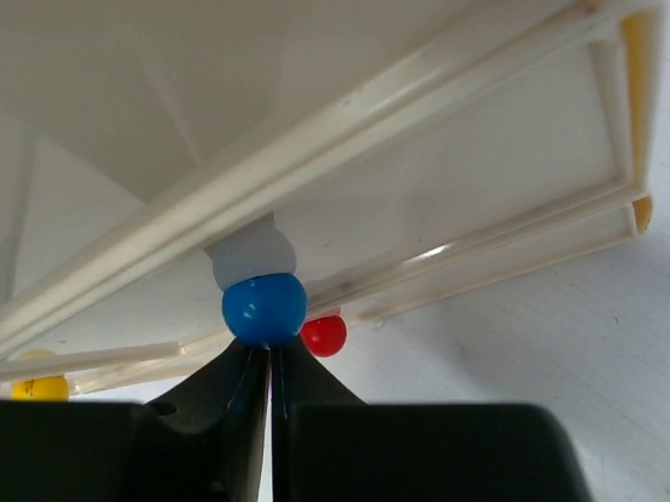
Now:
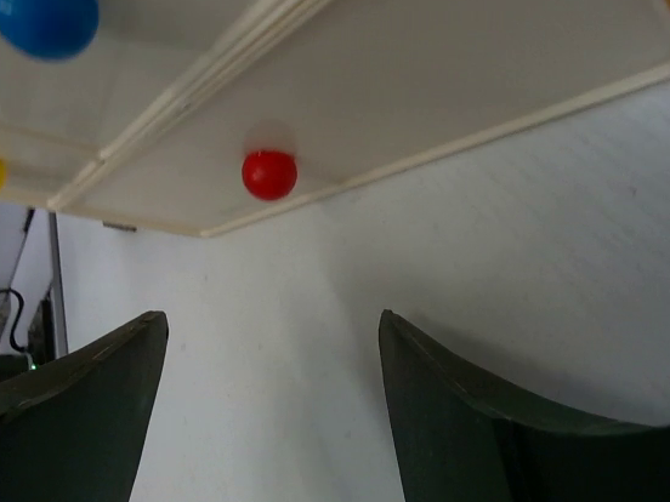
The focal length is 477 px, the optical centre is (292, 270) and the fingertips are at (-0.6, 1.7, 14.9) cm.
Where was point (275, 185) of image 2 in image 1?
[330, 342]
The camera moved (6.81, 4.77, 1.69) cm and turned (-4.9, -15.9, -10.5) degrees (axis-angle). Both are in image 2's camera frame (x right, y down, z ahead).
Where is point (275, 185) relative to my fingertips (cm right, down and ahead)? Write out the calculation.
In image 1: (330, 342)
Lens distortion: small
With the camera's turn undone = (330, 342) rotated by (4.9, 15.9, 10.5) degrees = (457, 322)
Shift in x = 457 − 275 = 182 px
Pixels from centre = 457 − 292 = 165 px
Depth = (focal length × move right − pixels from centre × move ahead) ÷ shift = (477 × 6.81 − 165 × 1.69) ÷ 182 = (3248.37 − 278.85) ÷ 182 = 2969.52 ÷ 182 = 16.3 cm
Right of the camera = (x − centre x) × depth ÷ focal length = (275 − 292) × 16.3 ÷ 477 = -0.6 cm
Down from the camera = (y − centre y) × depth ÷ focal length = (185 − 270) × 16.3 ÷ 477 = -2.9 cm
Offset = (right, down, depth) − fingertips = (-0.6, -2.9, 16.3) − (-0.6, 1.7, 14.9) = (0.0, -4.6, 1.4) cm
Between the fingers? no
